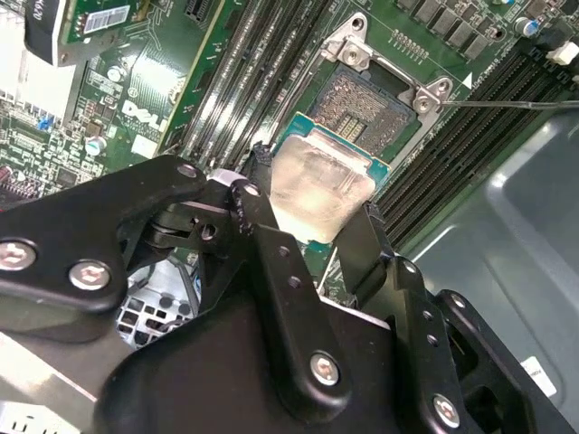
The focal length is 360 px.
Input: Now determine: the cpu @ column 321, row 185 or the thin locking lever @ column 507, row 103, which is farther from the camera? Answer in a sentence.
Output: The thin locking lever is the farther one.
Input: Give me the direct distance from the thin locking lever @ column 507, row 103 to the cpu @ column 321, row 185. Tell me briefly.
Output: Roughly 12 centimeters in a straight line.
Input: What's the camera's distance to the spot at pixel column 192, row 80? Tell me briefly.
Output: Somewhere near 16 centimeters.
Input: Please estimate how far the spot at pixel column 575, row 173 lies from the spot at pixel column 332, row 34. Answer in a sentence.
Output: It's about 14 centimeters.
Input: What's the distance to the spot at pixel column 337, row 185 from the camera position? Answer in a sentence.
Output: I'd estimate 14 centimeters.
